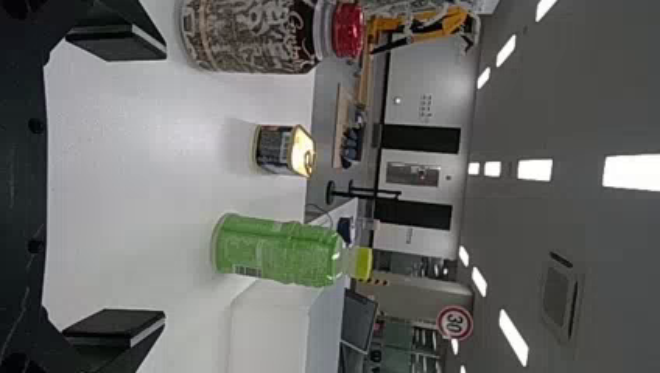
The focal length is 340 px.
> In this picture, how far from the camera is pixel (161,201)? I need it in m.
0.251 metres
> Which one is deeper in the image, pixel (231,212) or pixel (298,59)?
Pixel (231,212)
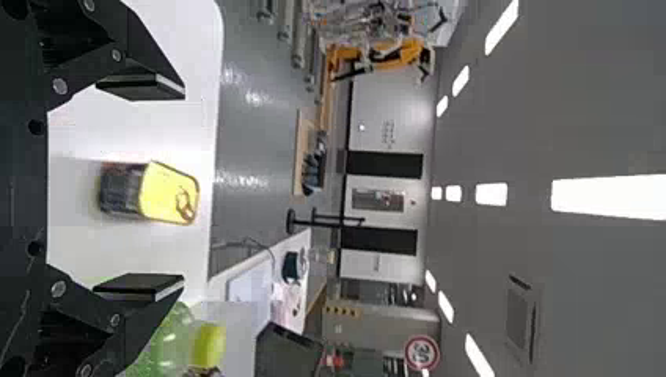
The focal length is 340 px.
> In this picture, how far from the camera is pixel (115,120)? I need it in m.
0.339 metres
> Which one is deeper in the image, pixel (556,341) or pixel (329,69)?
Pixel (329,69)
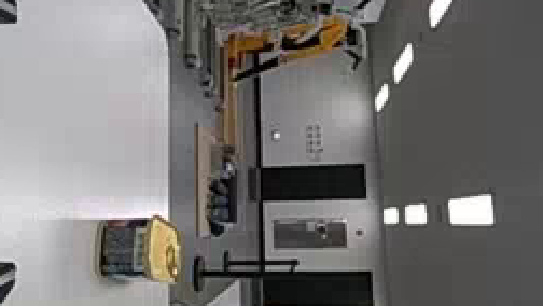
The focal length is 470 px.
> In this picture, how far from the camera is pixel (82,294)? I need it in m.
0.364 metres
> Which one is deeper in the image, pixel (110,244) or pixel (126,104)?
Pixel (126,104)
